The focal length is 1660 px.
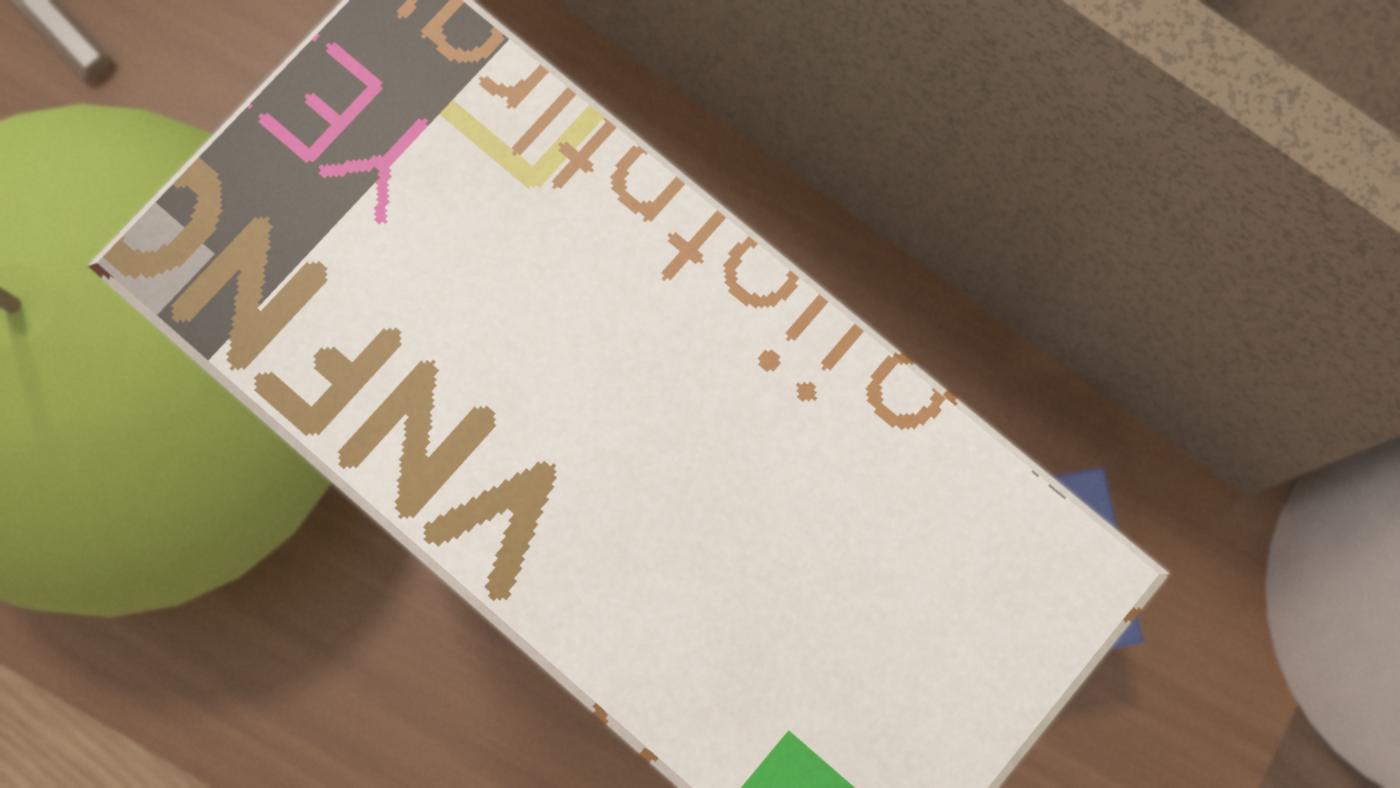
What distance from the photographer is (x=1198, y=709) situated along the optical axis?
0.986ft

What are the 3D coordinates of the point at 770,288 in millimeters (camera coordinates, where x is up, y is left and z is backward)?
(9, -6, -143)

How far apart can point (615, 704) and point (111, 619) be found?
19.6cm

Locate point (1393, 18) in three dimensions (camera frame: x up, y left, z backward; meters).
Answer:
(0.073, -0.135, -0.323)

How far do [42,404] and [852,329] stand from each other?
0.463ft

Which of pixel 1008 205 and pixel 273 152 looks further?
pixel 1008 205

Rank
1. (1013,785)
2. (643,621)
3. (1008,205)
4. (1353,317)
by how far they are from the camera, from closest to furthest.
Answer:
(643,621)
(1353,317)
(1008,205)
(1013,785)

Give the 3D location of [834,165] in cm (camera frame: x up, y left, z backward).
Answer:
(4.2, -2.4, -30.1)

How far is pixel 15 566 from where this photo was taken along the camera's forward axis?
246mm

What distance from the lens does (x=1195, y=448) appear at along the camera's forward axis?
30.3cm

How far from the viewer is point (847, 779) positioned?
13.5 centimetres

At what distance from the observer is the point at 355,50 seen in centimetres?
14.7

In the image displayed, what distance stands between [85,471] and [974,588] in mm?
149

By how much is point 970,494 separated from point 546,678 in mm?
175

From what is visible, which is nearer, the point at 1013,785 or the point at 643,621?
the point at 643,621

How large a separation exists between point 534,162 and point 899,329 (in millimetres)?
177

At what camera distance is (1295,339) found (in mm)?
236

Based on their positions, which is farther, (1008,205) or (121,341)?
(1008,205)

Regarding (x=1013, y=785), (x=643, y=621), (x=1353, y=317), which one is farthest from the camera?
(x=1013, y=785)

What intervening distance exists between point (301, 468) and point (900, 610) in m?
0.146

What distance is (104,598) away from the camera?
25.6cm

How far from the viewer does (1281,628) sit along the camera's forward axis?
0.298 metres

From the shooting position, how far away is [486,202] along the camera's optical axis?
5.68 inches
